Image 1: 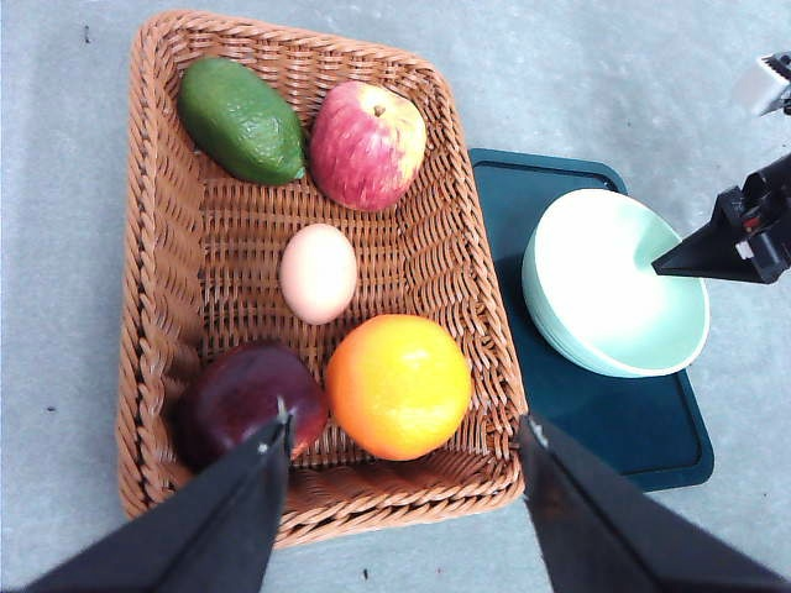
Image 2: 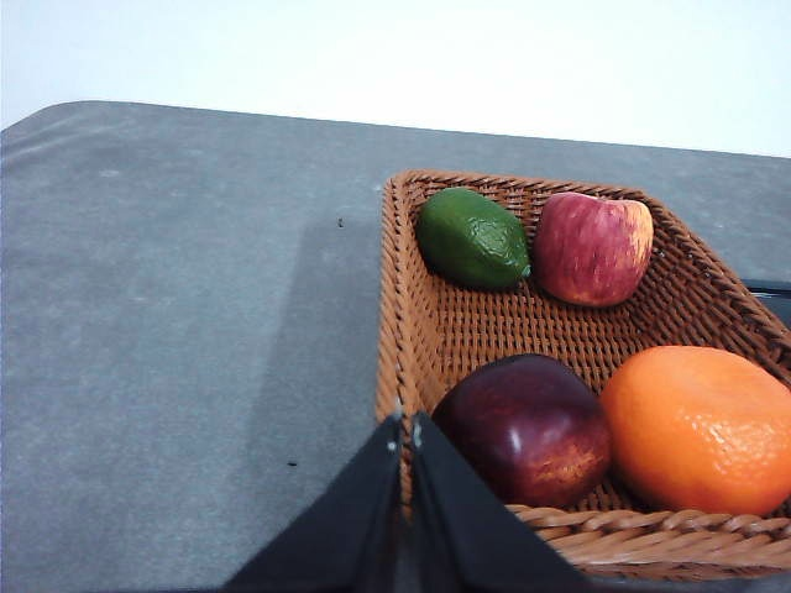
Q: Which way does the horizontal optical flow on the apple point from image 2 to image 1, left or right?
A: left
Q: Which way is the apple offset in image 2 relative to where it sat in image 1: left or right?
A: right
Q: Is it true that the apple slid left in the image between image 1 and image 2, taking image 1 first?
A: no
